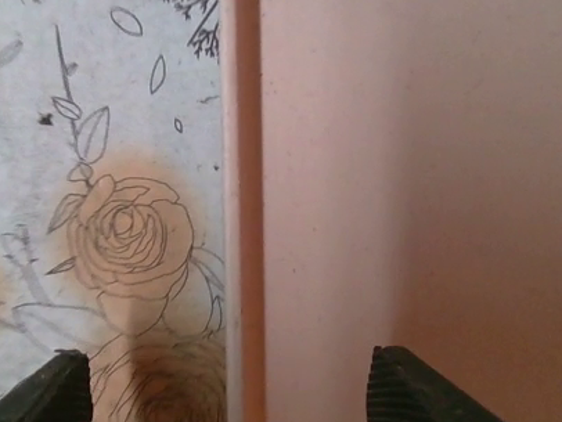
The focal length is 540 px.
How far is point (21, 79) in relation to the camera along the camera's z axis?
0.101m

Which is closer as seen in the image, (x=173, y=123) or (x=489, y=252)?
(x=173, y=123)

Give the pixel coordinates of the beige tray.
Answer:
(440, 136)

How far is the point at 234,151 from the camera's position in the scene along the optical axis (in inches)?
4.39

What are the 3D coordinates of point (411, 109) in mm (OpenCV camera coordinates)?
(29, -22, 122)

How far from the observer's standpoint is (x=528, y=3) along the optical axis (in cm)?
12.7

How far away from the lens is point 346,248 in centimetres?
12.2

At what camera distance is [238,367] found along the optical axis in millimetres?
117

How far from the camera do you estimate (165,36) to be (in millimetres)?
108

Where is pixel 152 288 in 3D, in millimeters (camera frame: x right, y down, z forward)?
(-27, 17, 114)

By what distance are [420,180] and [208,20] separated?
0.192 ft

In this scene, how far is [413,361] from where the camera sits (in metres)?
0.087

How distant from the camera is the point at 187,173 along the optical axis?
0.113 meters

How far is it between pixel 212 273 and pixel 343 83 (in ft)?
0.163

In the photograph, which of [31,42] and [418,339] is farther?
[418,339]

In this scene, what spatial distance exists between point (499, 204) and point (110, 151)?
9.0 centimetres
